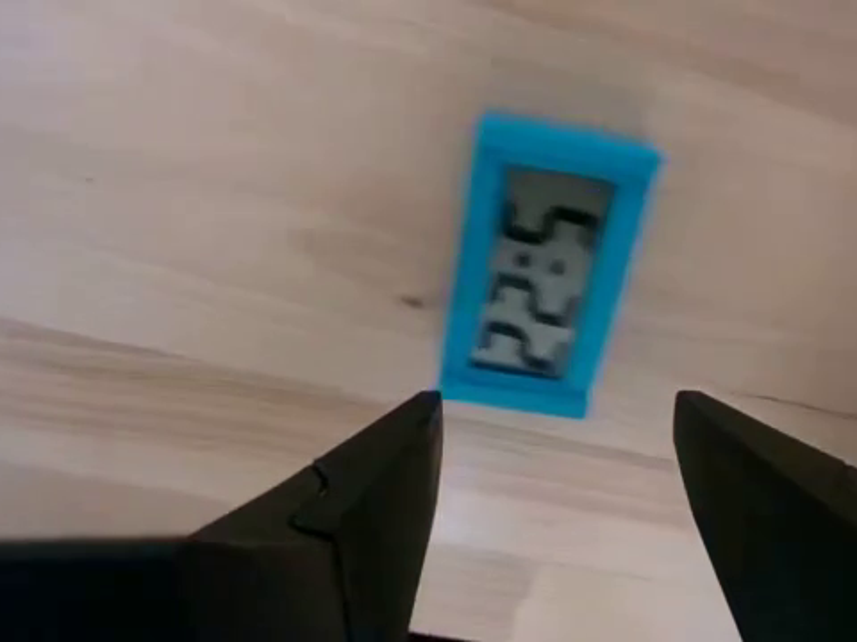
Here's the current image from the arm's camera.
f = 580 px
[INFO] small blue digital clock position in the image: x=547, y=293
